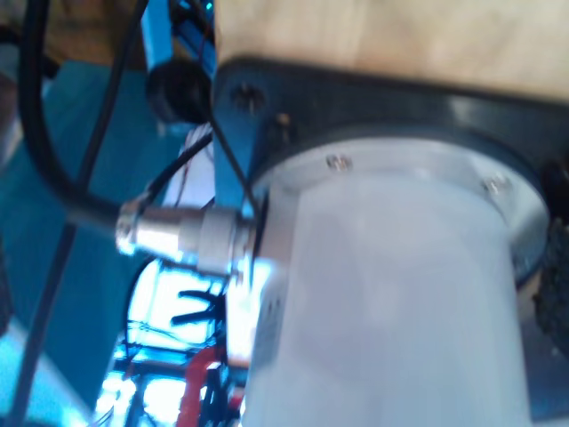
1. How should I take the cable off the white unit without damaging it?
With the power off, hold the metal connector body and loosen it gently rather than pulling on the cable.
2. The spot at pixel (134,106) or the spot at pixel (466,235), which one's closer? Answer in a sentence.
The spot at pixel (466,235) is in front.
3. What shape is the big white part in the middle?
Roughly a cylinder
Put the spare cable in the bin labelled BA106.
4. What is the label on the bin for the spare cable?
BA106
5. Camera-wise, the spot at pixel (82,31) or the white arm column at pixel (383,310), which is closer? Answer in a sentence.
The white arm column at pixel (383,310) is closest.
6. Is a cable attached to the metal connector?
Yes, a thick black cable runs into the metal connector.
